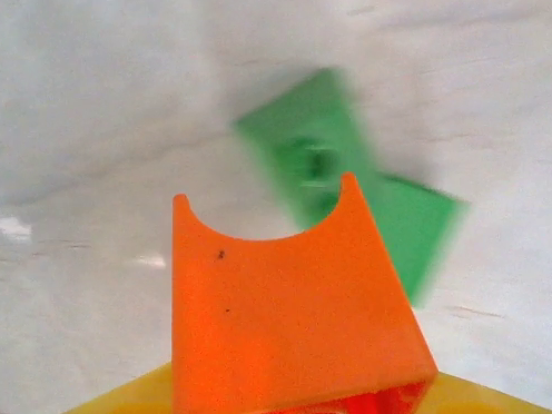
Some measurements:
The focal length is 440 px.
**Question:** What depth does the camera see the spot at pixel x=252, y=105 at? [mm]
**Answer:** ~117 mm.

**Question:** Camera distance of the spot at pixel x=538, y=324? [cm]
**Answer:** ~19.4 cm.

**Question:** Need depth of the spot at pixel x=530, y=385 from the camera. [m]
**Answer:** ~0.210 m.

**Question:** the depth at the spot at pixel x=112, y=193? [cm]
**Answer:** ~11.3 cm.

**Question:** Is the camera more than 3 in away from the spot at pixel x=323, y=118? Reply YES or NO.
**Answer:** YES.

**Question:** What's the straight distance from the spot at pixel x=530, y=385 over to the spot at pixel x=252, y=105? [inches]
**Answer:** ~7.9 in.

